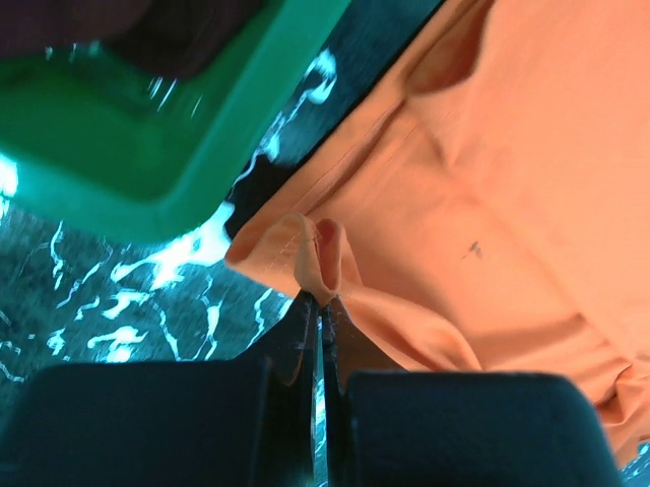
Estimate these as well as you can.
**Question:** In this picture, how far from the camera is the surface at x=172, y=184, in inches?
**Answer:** 3.6

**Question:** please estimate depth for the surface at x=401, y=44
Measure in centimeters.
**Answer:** 15.3

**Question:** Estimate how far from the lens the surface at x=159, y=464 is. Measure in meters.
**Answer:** 0.030

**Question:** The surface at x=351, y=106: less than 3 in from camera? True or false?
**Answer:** false

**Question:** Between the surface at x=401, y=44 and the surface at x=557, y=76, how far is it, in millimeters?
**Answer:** 82

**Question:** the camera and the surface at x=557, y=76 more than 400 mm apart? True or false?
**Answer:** false

